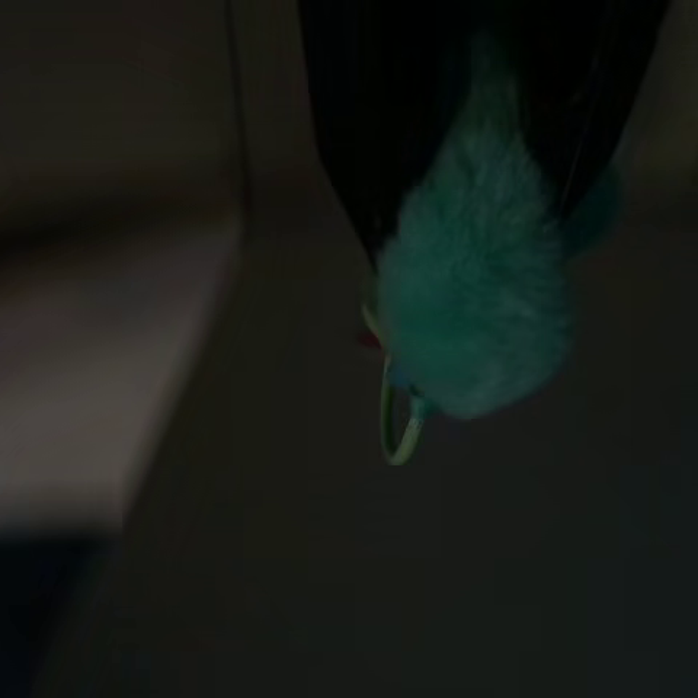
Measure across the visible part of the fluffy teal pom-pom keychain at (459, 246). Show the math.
Real size ~ 2.5 cm
Endpoints: (378, 258), (559, 232)
Size in pixels = sqrt((559 - 378)**2 + (258 - 232)**2) = 183 px
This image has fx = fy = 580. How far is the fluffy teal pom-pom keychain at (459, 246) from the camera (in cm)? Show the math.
Depth = focal length * real size / size in pixels = 580 * 2.5 / 183 = 7.9 cm
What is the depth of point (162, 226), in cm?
80.9
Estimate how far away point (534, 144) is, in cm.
6.9
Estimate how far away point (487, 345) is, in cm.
7.8
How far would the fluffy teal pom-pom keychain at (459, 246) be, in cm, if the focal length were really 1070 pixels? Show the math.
Depth = focal length * real size / size in pixels = 1070 * 2.5 / 183 = 14.6 cm
